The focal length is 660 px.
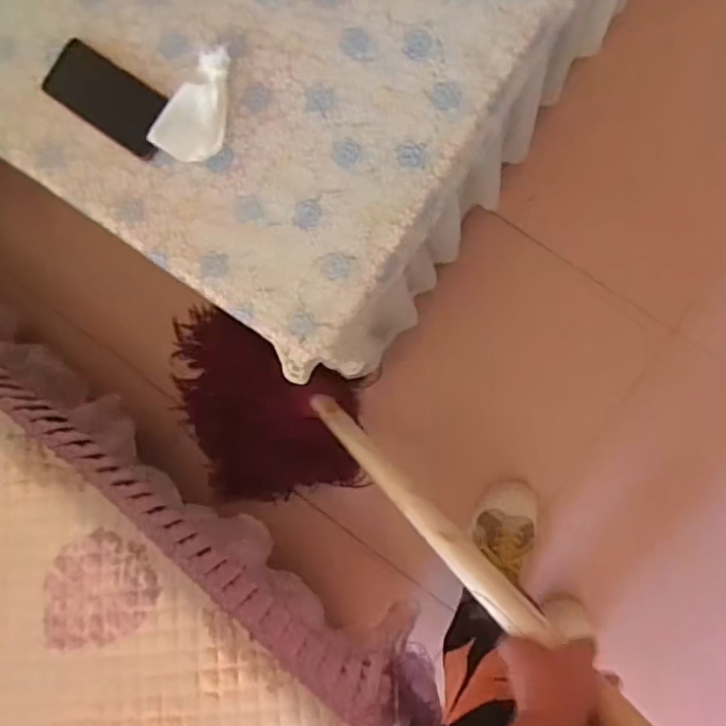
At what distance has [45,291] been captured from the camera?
124.5cm

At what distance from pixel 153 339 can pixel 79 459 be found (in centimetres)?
44.4

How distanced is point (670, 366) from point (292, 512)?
0.742 meters

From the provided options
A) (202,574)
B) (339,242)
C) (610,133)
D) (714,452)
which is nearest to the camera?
(339,242)

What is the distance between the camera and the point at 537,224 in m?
1.146

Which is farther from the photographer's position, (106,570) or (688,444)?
(688,444)

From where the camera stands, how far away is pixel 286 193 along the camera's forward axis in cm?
75.3

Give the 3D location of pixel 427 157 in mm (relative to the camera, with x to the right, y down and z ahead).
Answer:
(71, -226, 726)

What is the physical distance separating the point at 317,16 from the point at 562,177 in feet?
1.775

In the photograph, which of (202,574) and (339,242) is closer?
(339,242)

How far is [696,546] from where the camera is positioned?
119.7 centimetres

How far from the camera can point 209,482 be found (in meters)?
1.226

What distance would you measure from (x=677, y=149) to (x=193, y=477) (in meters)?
1.044

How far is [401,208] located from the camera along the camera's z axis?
731 mm

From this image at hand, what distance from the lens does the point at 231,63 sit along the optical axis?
75.2cm

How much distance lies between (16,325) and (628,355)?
1.112 meters

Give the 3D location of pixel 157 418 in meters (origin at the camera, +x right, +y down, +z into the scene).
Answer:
(-0.384, 0.103, 1.231)

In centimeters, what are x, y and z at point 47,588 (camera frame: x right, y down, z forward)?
(-37.3, 26.6, 77.7)

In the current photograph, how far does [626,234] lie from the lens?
3.825ft

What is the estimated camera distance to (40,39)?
2.559 ft

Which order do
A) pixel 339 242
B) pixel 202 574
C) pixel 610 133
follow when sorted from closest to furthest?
pixel 339 242
pixel 202 574
pixel 610 133

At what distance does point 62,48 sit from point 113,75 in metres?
0.076

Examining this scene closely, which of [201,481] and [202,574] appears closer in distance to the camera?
[202,574]
